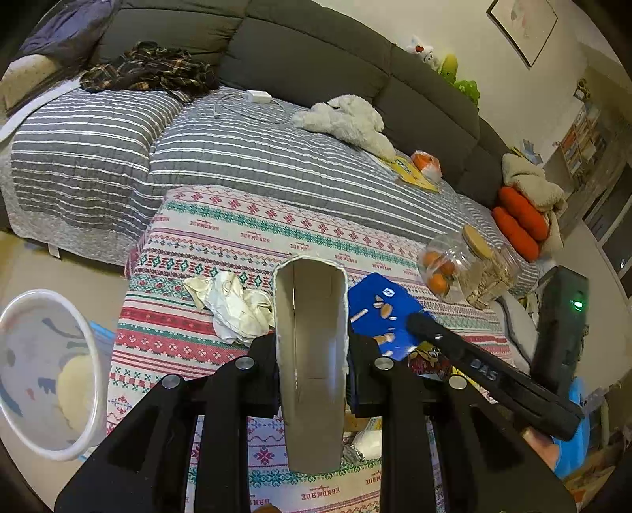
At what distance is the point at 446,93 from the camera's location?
0.798 meters

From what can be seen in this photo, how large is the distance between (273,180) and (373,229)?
0.679ft

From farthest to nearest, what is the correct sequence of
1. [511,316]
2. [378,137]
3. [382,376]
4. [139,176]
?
1. [511,316]
2. [378,137]
3. [139,176]
4. [382,376]

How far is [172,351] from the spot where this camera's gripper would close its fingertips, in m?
0.152

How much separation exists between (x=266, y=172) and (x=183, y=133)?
17.5cm

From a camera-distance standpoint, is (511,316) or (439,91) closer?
(511,316)

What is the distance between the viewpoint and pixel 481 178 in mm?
1009

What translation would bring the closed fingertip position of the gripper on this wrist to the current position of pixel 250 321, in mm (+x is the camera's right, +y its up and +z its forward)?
(-56, -20, 69)

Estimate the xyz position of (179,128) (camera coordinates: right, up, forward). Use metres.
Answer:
(-0.254, 0.241, 0.353)

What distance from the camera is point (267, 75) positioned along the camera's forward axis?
60.9cm

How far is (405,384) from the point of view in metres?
0.065

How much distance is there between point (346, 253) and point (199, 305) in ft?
0.777

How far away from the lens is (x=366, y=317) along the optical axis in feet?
0.786

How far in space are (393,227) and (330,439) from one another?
0.456m

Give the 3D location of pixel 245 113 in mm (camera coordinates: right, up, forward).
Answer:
(-162, 335, 475)

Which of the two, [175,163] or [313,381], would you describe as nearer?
[313,381]

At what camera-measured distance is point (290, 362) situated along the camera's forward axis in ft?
0.230

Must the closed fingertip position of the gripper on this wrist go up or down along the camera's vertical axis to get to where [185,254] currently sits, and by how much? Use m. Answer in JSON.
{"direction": "up", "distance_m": 0.039}

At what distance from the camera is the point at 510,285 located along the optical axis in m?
0.429

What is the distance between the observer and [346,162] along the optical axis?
1.527ft

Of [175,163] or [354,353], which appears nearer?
[354,353]

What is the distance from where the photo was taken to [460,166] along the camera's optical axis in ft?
3.159

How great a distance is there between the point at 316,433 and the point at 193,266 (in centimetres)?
23.4

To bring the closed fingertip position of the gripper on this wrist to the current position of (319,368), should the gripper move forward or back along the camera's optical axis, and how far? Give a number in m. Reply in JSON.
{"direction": "back", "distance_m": 0.060}

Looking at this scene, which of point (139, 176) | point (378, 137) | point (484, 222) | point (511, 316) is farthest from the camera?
point (484, 222)

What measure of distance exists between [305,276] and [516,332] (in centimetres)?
96.9

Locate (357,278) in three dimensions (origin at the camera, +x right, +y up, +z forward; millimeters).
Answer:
(63, -30, 362)
